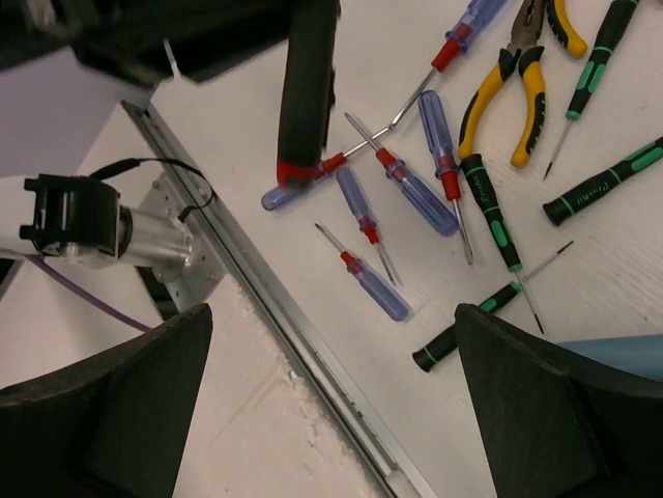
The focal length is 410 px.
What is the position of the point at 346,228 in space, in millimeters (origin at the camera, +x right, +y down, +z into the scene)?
(9, -22, 392)

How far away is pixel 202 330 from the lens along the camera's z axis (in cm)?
14.0

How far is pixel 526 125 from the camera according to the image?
1.011 feet

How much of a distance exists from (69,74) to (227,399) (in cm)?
51.3

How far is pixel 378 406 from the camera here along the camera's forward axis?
34.8 cm

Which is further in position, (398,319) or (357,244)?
(357,244)

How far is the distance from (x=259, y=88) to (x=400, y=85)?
0.189 meters

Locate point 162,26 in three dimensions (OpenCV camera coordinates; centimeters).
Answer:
(-6.0, -7.8, 14.0)

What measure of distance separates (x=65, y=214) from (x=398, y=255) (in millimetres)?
306

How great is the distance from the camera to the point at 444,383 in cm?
32.1

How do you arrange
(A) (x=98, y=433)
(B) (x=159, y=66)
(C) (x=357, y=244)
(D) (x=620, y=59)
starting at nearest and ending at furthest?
1. (A) (x=98, y=433)
2. (B) (x=159, y=66)
3. (D) (x=620, y=59)
4. (C) (x=357, y=244)

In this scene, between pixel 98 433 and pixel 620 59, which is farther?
pixel 620 59

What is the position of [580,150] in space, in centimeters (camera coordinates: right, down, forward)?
(17.9, -7.4, 29.6)

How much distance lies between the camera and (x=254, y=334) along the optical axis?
1.400ft

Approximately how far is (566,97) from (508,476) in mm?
297

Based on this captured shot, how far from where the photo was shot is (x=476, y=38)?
35.1 cm

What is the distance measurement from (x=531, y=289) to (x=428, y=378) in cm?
10.6

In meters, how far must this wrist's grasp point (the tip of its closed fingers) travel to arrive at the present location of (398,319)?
0.203

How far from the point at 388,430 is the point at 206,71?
0.297 metres

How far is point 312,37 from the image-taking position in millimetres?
157

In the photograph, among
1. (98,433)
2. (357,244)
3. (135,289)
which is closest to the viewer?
(98,433)

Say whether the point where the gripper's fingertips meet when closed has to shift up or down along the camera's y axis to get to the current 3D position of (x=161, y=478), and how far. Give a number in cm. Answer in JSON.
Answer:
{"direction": "down", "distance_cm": 3.6}

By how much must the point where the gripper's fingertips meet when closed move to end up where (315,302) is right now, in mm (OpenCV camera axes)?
(-19, 26, 250)

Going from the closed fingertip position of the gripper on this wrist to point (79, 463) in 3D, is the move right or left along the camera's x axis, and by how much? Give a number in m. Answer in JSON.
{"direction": "left", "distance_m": 0.045}

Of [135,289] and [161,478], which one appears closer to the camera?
[161,478]

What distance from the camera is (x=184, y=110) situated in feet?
1.852

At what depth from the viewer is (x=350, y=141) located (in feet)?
1.330
